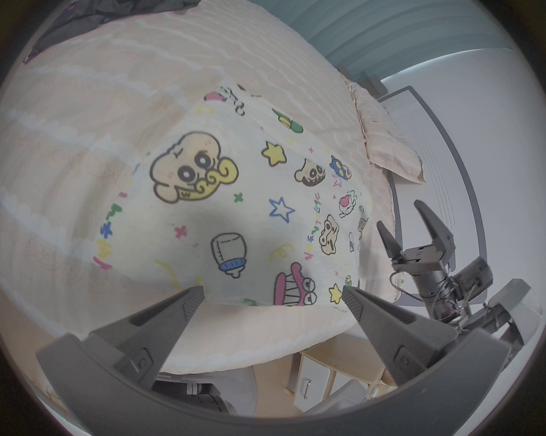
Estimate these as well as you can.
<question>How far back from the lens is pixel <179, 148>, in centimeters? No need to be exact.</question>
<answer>7</answer>
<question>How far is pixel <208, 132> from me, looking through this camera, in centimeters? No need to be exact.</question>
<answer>9</answer>
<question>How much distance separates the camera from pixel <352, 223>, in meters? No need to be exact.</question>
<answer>0.21</answer>
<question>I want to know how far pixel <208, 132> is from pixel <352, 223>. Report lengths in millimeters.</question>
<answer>222</answer>
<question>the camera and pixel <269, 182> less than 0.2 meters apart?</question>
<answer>yes</answer>
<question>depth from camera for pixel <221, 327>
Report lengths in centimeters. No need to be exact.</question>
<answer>11</answer>
